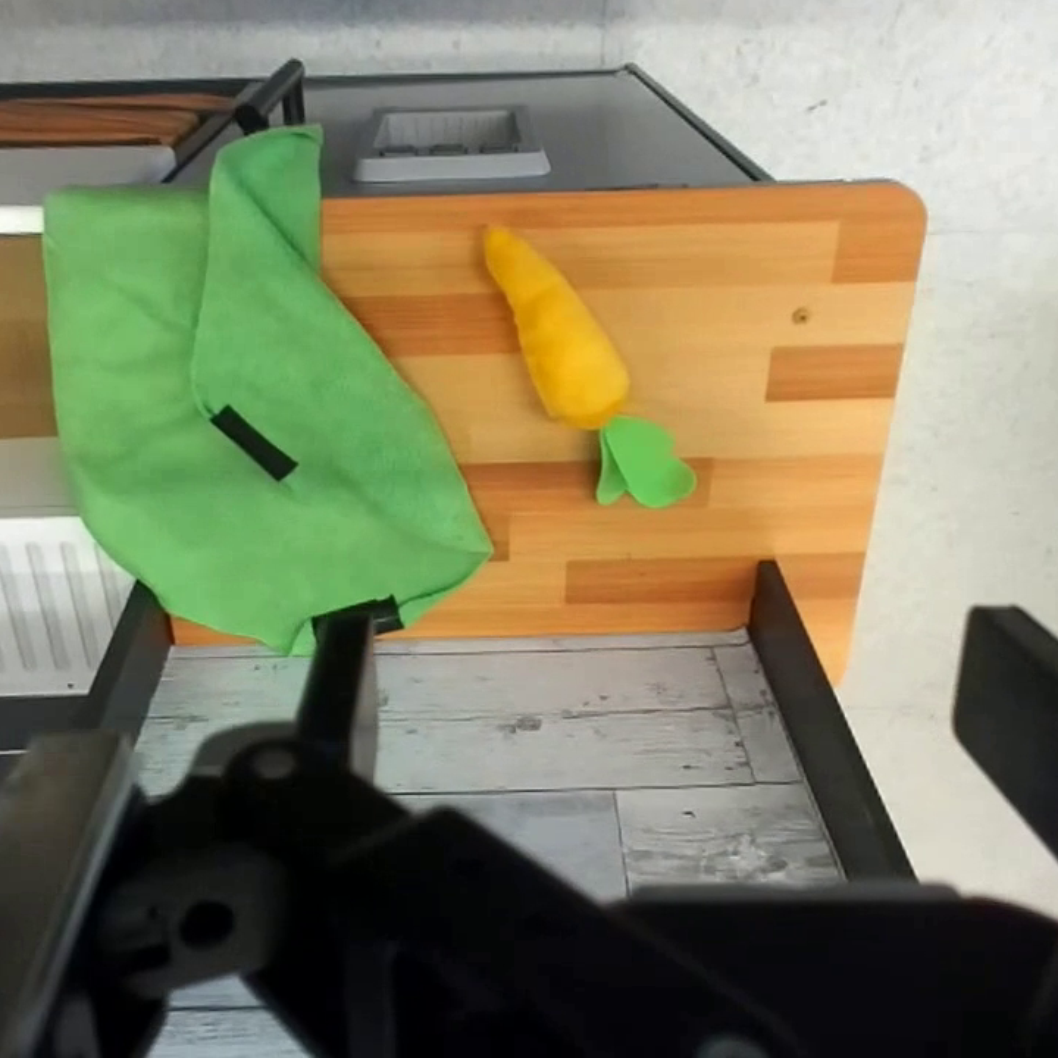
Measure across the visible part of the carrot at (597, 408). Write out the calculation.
Physical span: about 16.5 cm
Opposite edges: (488, 229), (658, 508)
Span in pixels = sqrt((658 - 488)^2 + (508 - 229)^2) = 327 px
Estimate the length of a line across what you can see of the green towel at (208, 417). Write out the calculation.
Physical span: about 17.8 cm
Opposite edges: (68, 475), (380, 347)
Span in pixels = sqrt((380 - 68)^2 + (475 - 347)^2) = 337 px
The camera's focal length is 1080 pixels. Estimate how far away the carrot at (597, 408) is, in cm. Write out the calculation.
Depth = focal length * physical span / span in pixels = 1080 * 16.5 / 327 = 54.5 cm
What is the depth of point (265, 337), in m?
0.514
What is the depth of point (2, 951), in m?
0.086
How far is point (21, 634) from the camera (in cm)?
63.0
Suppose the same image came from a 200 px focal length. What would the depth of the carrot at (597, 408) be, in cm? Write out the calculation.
Depth = focal length * physical span / span in pixels = 200 * 16.5 / 327 = 10.1 cm
